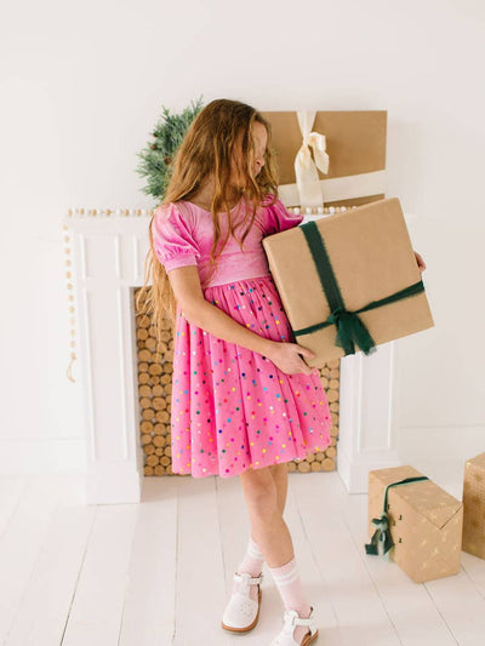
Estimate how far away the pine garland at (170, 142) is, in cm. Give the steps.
Edge pixels: (199, 98), (154, 201)
True size ≈ 39.3 cm
Size in pixels = √((199 - 154)² + (201 - 98)²) = 112 px
Focal length ≈ 610 px
Depth = focal length · true size / size in pixels = 610 · 39.3 / 112 = 214.0 cm
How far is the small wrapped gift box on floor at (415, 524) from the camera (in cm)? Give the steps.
Edge pixels: (416, 469), (417, 583)
True size ≈ 32.9 cm
Size in pixels = √((417 - 416)² + (583 - 469)²) = 114 px
Depth = focal length · true size / size in pixels = 610 · 32.9 / 114 = 176.0 cm
